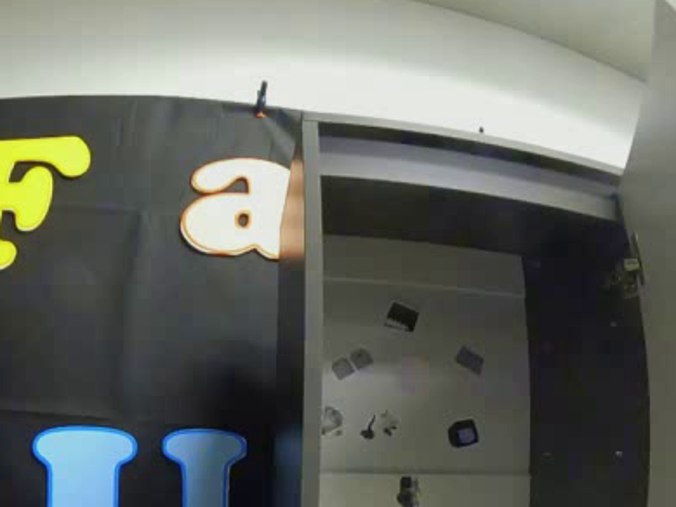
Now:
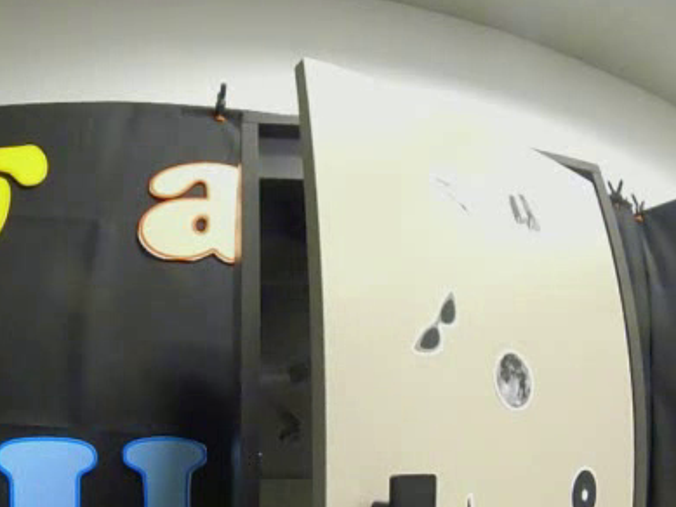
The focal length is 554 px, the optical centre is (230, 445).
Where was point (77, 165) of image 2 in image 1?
[119, 158]
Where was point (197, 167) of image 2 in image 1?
[239, 163]
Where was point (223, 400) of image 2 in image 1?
[267, 393]
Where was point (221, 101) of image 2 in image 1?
[262, 98]
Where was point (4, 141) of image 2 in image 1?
[46, 132]
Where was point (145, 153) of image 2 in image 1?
[187, 147]
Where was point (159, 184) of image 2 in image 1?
[201, 179]
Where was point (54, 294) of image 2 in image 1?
[96, 284]
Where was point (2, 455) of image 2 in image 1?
[41, 444]
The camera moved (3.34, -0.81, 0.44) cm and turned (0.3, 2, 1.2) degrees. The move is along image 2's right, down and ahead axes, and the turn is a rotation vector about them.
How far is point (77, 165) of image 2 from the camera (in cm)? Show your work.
Match in image 1: (119, 158)
Lens distortion: too large to triangulate
Estimated depth ≈ 87.1 cm
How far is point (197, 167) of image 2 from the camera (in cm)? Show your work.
Match in image 1: (239, 163)
Lens distortion: too large to triangulate
Estimated depth ≈ 90.5 cm
